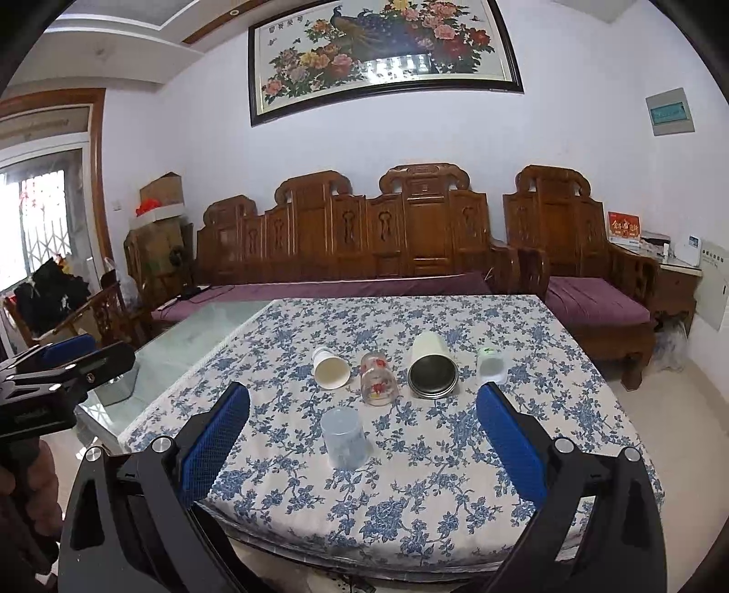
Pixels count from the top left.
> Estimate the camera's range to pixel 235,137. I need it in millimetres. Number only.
1649
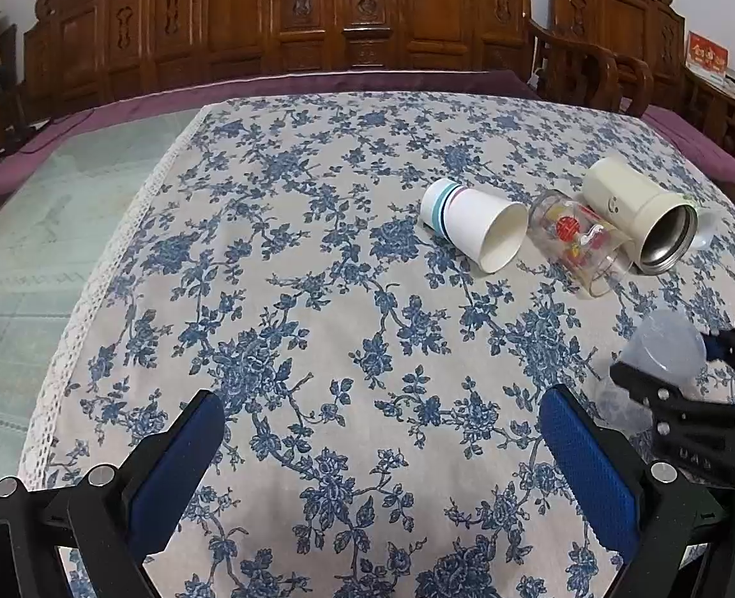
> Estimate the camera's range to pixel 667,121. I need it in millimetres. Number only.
1006
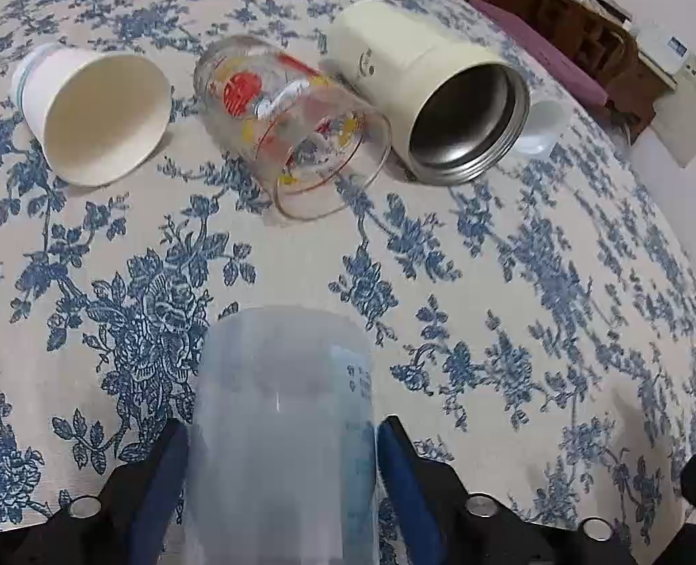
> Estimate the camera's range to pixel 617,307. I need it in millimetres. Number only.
264
